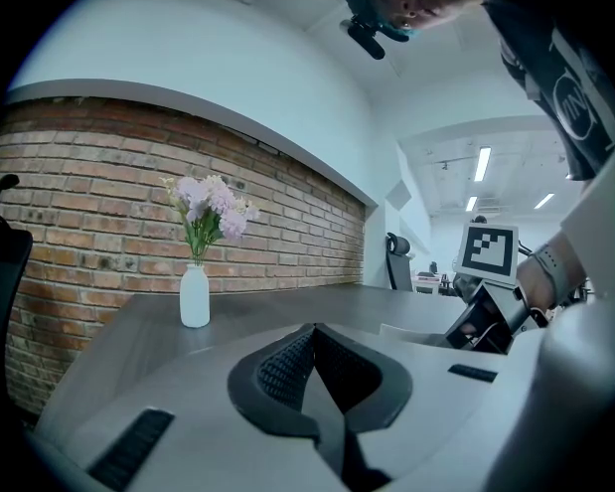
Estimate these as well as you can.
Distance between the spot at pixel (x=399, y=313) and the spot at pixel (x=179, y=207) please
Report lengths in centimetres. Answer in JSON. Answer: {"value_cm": 63.5}
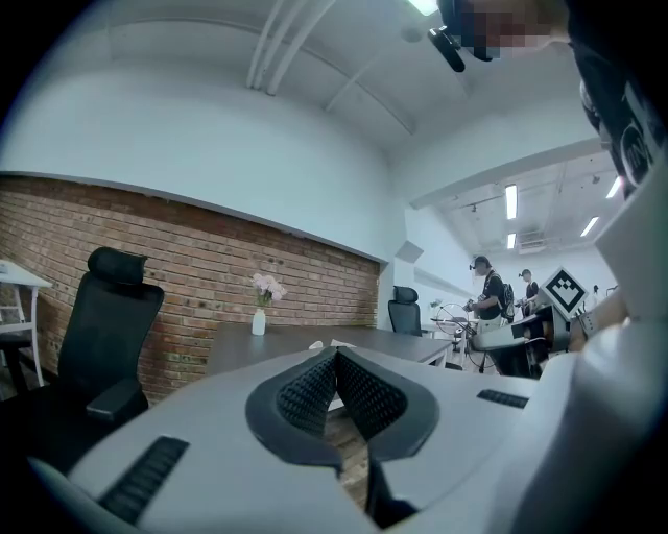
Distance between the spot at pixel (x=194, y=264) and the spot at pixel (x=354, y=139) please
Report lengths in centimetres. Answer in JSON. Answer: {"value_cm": 210.6}
